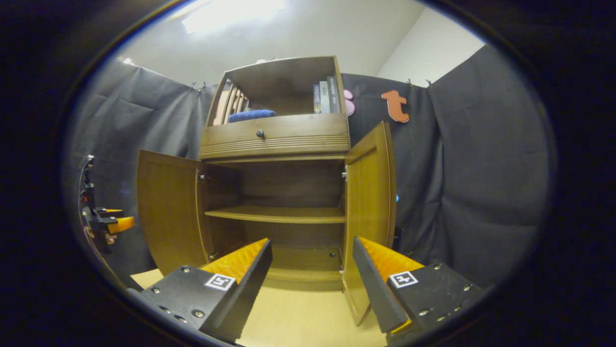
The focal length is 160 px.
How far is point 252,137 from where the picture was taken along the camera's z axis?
0.487 metres

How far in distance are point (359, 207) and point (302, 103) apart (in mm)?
810

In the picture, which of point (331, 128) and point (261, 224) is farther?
point (261, 224)

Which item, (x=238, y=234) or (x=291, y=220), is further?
(x=238, y=234)

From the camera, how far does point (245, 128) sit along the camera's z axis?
0.491 metres

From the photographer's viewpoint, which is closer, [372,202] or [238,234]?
[372,202]

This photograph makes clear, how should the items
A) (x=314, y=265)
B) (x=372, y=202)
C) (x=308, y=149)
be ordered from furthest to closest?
(x=314, y=265) > (x=308, y=149) > (x=372, y=202)

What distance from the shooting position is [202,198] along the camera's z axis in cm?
50.6

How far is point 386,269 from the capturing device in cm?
8.6

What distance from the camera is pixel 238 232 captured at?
742 mm

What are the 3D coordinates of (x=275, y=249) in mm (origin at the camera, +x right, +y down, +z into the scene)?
(-194, 500, 822)

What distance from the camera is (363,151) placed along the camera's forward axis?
12.24 inches

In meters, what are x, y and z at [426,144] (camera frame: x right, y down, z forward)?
(0.740, -0.210, 0.779)

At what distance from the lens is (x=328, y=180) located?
2.689ft

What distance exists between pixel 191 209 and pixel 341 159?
563 millimetres

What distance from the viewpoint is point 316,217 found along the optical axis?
1.785 ft

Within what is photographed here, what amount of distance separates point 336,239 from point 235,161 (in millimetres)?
708

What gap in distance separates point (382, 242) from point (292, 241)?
2.444 feet

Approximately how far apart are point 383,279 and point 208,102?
123.1cm

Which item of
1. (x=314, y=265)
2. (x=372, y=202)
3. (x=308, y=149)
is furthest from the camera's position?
(x=314, y=265)

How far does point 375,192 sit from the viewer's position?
0.823 feet

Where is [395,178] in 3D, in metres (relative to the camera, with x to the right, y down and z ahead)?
(0.120, 0.007, 0.197)

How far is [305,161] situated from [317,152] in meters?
0.060
